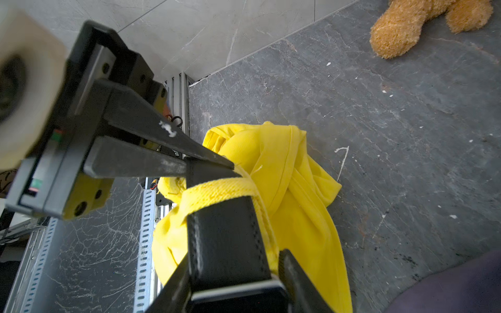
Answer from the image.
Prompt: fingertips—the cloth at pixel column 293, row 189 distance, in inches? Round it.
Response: 8

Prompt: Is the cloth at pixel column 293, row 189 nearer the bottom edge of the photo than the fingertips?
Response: no

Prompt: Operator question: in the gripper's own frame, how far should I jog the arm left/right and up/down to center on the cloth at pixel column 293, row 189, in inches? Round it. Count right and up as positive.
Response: 3, -3

